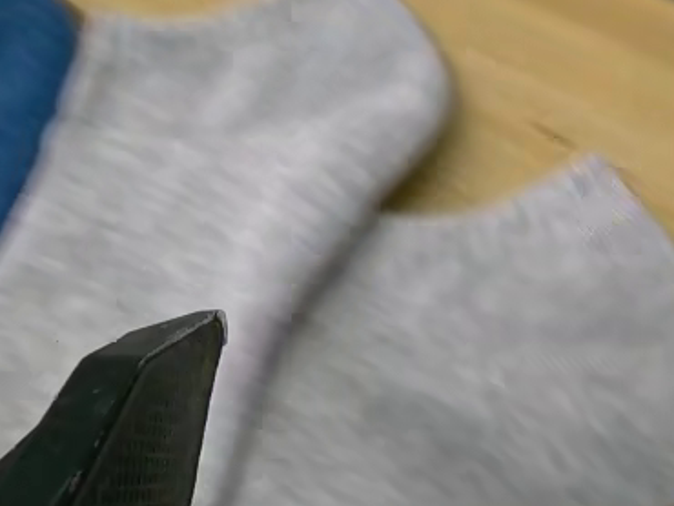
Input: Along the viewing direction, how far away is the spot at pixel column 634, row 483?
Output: 0.133 m
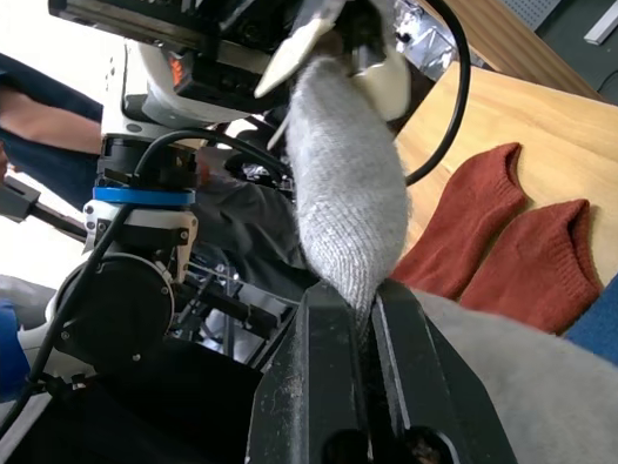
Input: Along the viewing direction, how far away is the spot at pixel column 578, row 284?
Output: 0.251 m
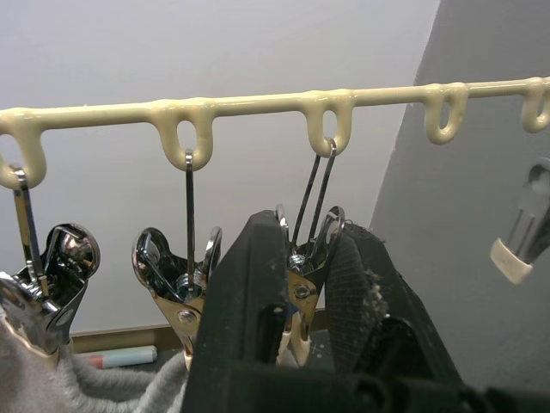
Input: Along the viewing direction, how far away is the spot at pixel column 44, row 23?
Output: 0.513 m
